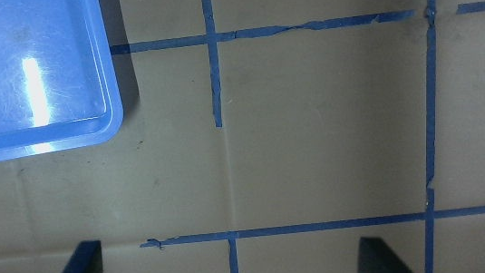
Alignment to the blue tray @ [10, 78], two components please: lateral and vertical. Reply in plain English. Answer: Aligning the claw with the blue tray in the gripper's frame takes 22.5 cm left and 4.9 cm up.
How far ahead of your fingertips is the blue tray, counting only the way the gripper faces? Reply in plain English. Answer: The forward distance from the fingertips along the gripper's pointing direction to the blue tray is 32.2 cm.
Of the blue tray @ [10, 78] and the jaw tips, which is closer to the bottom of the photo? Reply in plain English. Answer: The jaw tips are nearer the bottom of the photo than the blue tray @ [10, 78].
